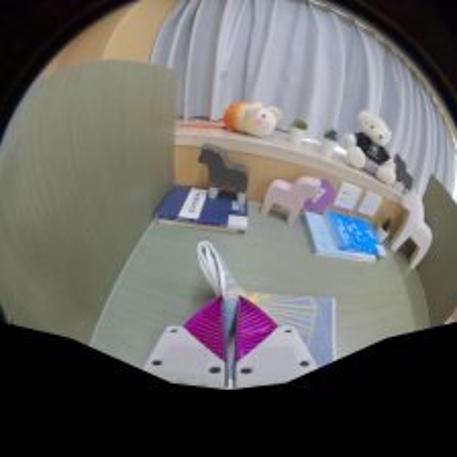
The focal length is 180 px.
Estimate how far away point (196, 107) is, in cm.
79.1
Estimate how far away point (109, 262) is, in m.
0.275
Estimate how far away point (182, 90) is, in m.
0.699
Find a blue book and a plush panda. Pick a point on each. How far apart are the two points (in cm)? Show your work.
Blue book: at (186, 205), depth ≈ 46.9 cm
Plush panda: at (368, 151), depth ≈ 43.9 cm
Gap in the image plane ≈ 64.6 cm
Depth gap = 46.9 − 43.9 = 3.0 cm
Straight-line distance = √(gap in the image plane² + depth gap²) = √(64.6² + 3.0²) = 64.7 cm
